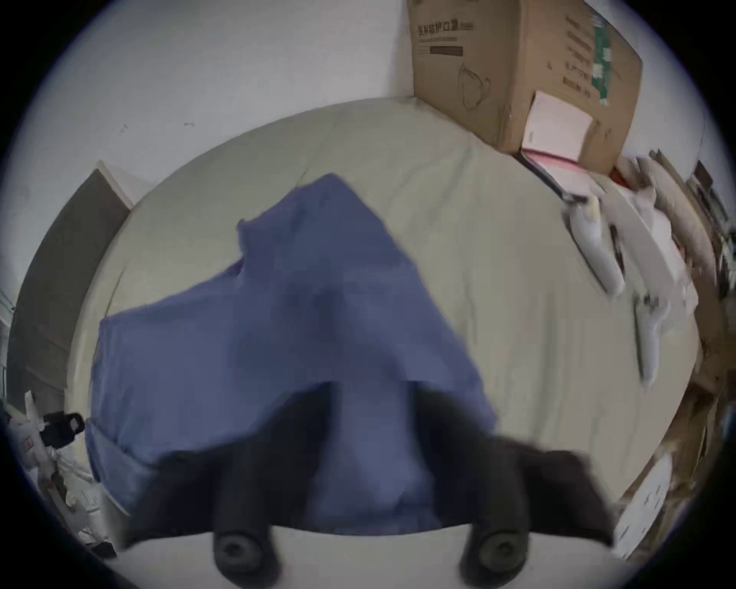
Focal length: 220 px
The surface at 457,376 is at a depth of 169 millimeters.
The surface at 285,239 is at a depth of 277 millimeters.
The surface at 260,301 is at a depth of 233 millimeters.
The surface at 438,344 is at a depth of 189 millimeters.
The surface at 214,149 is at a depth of 602 millimeters.
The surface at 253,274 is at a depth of 253 millimeters.
